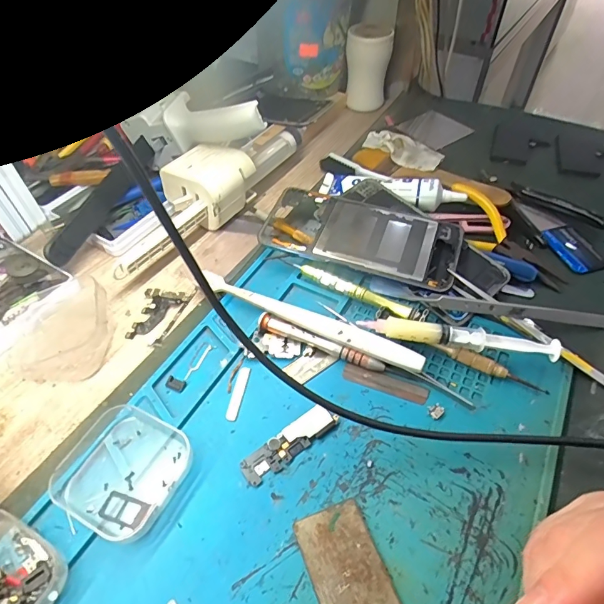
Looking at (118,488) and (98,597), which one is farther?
(118,488)

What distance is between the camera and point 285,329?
11.65 inches

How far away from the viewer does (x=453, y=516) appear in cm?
22.3

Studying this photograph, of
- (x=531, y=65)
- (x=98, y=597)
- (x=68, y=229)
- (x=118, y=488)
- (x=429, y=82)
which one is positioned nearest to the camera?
(x=98, y=597)

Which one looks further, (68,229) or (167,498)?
(68,229)

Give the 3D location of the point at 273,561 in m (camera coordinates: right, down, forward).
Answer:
(-0.015, 0.135, 0.212)

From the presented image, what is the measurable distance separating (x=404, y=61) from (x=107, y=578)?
1.899ft

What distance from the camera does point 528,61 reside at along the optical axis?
184.9 cm

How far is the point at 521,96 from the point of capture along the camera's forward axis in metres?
1.929

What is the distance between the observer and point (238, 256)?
369 mm

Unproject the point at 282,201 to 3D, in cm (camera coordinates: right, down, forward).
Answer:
(-1.7, -8.9, 36.9)

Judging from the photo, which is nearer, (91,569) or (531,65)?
(91,569)

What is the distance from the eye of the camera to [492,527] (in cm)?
21.9

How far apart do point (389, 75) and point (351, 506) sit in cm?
51.2

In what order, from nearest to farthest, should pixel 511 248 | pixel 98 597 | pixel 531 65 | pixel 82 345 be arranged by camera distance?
pixel 98 597
pixel 82 345
pixel 511 248
pixel 531 65

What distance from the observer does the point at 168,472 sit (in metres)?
0.238

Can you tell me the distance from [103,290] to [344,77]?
38.7 cm

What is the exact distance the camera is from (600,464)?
0.790ft

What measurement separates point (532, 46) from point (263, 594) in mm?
2244

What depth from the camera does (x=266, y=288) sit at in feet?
1.115

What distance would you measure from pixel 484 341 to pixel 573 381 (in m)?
0.066

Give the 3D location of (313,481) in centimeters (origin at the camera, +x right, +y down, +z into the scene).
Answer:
(0.6, 10.4, 23.7)

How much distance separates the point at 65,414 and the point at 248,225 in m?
0.219
